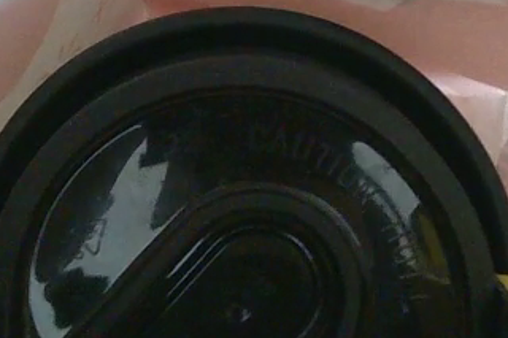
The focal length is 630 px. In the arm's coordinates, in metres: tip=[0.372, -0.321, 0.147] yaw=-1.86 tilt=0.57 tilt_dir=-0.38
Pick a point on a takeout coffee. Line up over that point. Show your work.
Takeout coffee: at (237, 288)
Where the gripper would land: (239, 312)
Error right in the image: about -0.001 m
Error up in the image: about 0.006 m
Image right, in the arm's axes = (cos(yaw), sin(yaw)) = (cos(-1.86), sin(-1.86)) = (-0.285, -0.958)
Image up, in the arm's axes = (-sin(yaw), cos(yaw)) = (0.958, -0.285)
Move = error right * image right + error up * image up = -0.001 * (-0.285, -0.958) + 0.006 * (0.958, -0.285) = (0.006, -0.001) m
Goal = tip + move = (0.372, -0.321) + (0.006, -0.001) = (0.378, -0.322) m
Distance to move = sqrt(0.006^2 + (-0.001)^2) = 0.006 m
Lined up to begin with (within 0.02 m)? 0.006 < 0.02, so yes
